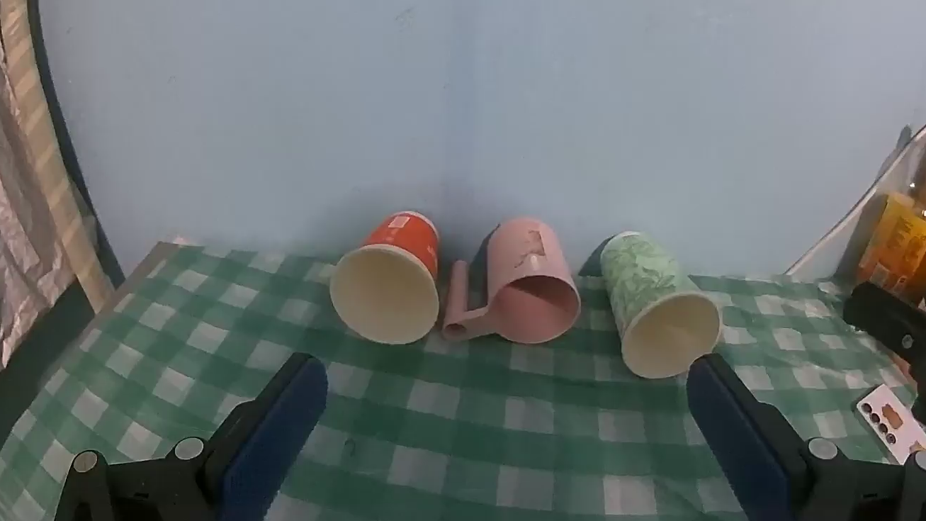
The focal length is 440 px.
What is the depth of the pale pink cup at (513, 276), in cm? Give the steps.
Physical span ~ 11.2 cm
Opposite edges: (510, 340), (517, 218)
Span in pixels = sqrt((517 - 510)**2 + (340 - 218)**2) = 122 px
Depth = focal length * physical span / span in pixels = 440 * 11.2 / 122 = 40.4 cm
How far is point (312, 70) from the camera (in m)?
0.345
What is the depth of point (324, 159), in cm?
38.9
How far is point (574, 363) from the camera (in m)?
0.353
